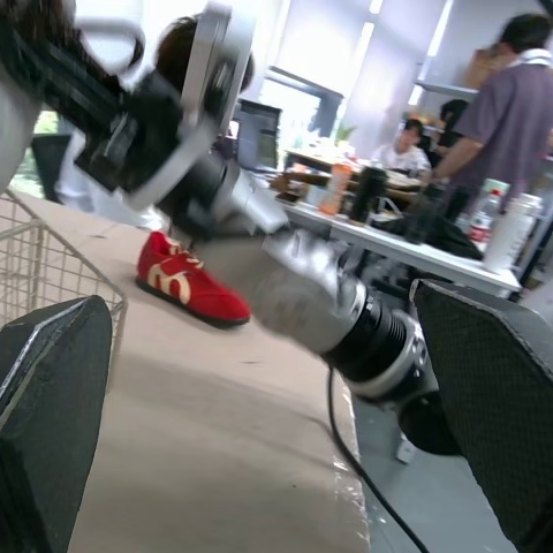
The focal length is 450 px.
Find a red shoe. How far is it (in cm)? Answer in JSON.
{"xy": [169, 273], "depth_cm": 53.6}
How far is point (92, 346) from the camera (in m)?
0.09
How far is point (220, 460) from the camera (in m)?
0.32
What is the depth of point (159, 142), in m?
0.21
